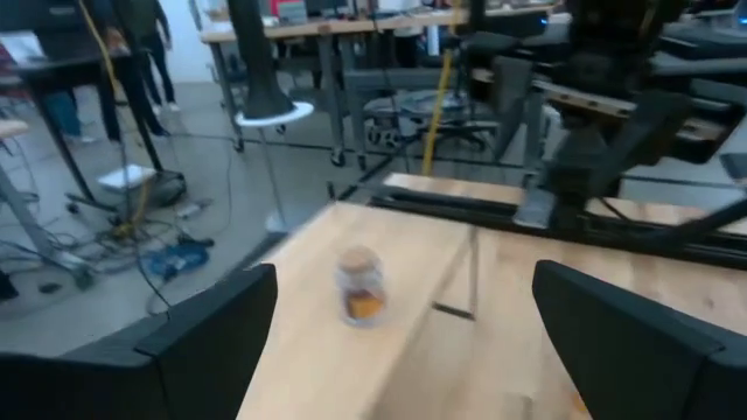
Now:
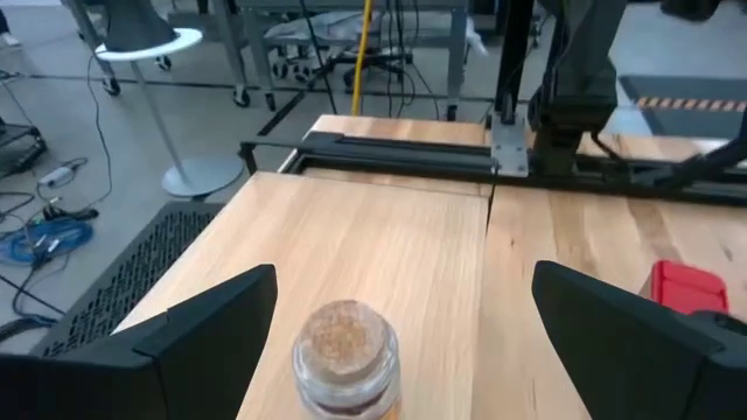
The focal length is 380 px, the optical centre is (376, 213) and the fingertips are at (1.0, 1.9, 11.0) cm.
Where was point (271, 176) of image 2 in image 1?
[344, 206]
